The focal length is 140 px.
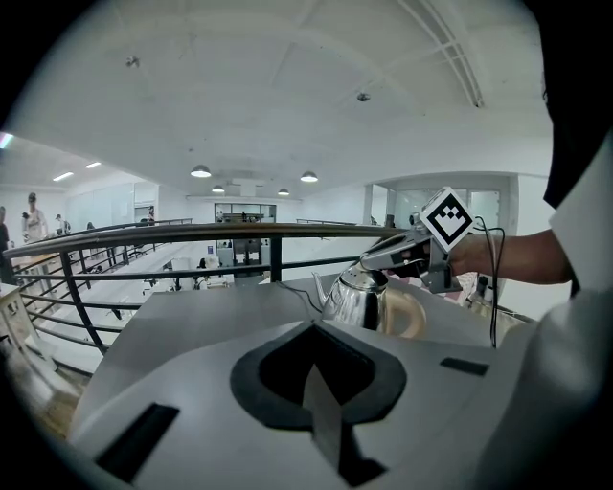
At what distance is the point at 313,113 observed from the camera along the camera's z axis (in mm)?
2662

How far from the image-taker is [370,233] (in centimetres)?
103.5

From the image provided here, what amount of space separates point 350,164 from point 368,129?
3.674ft

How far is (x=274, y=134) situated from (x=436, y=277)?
4.717 m

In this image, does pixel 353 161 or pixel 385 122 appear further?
pixel 353 161

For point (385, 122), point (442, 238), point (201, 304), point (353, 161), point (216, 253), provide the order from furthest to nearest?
point (216, 253), point (353, 161), point (385, 122), point (201, 304), point (442, 238)

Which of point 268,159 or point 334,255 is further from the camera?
point 268,159

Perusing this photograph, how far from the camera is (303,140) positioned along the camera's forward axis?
12.111ft

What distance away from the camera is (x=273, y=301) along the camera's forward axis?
52.0 centimetres

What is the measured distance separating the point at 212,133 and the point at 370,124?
13.387 feet

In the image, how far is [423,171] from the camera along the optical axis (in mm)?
2294

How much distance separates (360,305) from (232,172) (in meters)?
6.574

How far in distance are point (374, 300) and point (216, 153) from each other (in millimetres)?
5645

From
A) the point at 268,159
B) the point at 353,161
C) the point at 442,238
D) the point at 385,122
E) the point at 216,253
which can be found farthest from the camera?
the point at 216,253

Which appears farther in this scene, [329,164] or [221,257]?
[221,257]

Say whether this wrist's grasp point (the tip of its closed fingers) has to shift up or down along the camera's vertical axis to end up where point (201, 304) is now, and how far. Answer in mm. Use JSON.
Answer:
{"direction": "down", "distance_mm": 157}

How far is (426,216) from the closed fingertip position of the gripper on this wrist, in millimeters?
201

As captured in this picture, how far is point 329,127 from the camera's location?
3.119 meters

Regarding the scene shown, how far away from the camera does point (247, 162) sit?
15.337ft

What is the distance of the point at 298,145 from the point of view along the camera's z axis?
3972 millimetres

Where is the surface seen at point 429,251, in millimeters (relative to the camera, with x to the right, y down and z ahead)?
(191, 6, 191)

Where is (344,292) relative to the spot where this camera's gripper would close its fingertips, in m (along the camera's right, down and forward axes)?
(0.061, 0.035, 0.163)

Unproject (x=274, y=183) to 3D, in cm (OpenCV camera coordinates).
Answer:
(-155.0, -288.1, 608.3)

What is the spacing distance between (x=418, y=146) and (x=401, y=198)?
2.522m

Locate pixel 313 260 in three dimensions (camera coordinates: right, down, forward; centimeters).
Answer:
(3.0, 8.6, 91.3)

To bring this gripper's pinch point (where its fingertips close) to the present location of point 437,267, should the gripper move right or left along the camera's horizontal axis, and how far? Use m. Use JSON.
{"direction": "right", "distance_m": 0.193}

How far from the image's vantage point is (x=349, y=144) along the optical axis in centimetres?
374.6
